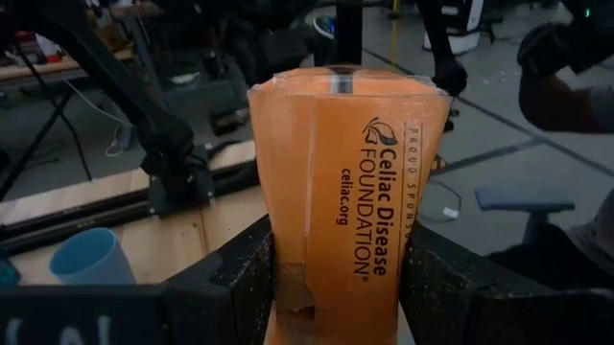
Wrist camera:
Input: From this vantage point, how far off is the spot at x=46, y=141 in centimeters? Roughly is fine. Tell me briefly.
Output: Close to 280 centimetres.
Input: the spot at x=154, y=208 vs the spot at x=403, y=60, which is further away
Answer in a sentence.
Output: I'd go with the spot at x=403, y=60.
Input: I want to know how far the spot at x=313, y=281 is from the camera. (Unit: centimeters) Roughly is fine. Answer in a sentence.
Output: It's about 9 centimetres away.
